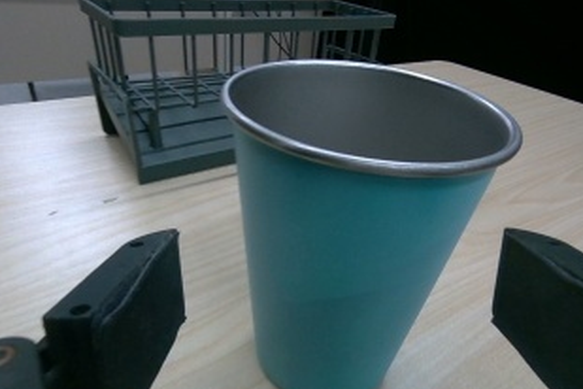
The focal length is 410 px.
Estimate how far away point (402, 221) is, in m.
0.10
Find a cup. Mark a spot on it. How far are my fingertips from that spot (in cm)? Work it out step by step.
Where the fingertips would meet: at (342, 248), depth ≈ 11.4 cm
Cup: at (351, 229), depth ≈ 10.3 cm
Forward = object depth − fingertip depth = 10.3 − 11.4 = -1.1 cm
Right of the fingertips ≈ 0.1 cm
Down from the fingertips ≈ -0.5 cm
Distance = √(forward² + right² + down²) = √((-1.1)² + 0.1² + (-0.5)²) = 1.2 cm
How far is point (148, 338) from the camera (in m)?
0.08
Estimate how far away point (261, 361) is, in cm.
16.8
